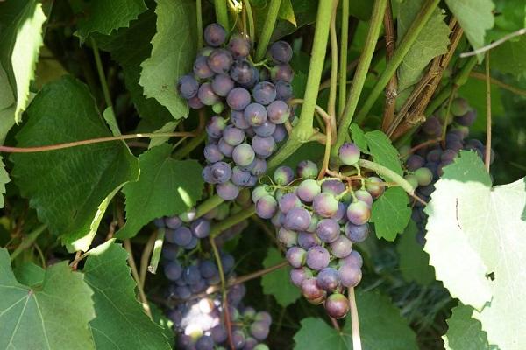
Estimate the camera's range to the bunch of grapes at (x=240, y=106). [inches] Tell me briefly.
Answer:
Roughly 27.4 in from the viewpoint.
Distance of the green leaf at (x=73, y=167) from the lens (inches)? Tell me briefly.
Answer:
Estimated at 30.9 in.
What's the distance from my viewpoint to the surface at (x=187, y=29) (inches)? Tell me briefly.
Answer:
Estimated at 28.9 in.
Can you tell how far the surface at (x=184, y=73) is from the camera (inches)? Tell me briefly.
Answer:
Estimated at 28.9 in.
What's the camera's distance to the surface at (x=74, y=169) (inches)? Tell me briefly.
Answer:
The depth is 30.9 in.
